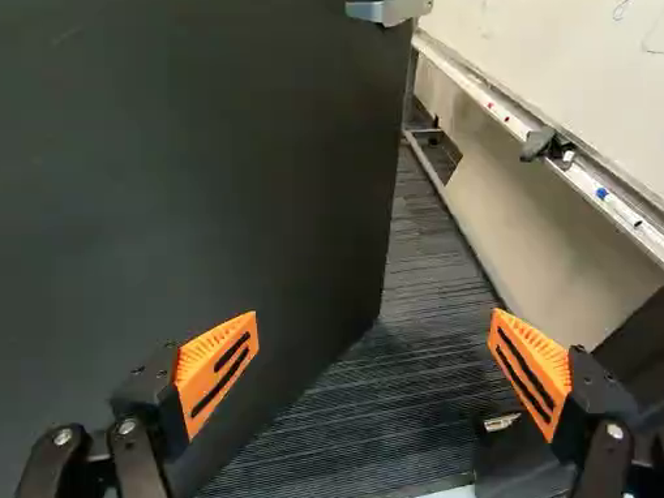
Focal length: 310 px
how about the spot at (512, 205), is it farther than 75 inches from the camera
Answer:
No.
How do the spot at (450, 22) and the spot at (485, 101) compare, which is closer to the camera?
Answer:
Of the spot at (450, 22) and the spot at (485, 101), the lower depth value goes to the spot at (485, 101).
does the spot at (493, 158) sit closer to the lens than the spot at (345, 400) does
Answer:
No.
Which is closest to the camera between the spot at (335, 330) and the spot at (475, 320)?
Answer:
Of the spot at (335, 330) and the spot at (475, 320), the one in front from the camera's view is the spot at (335, 330).
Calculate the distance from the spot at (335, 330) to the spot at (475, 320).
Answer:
The distance of the spot at (335, 330) from the spot at (475, 320) is about 23.2 inches.
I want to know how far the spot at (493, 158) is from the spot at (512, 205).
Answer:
Measured in 3D, the distance from the spot at (493, 158) to the spot at (512, 205) is 10.0 inches.
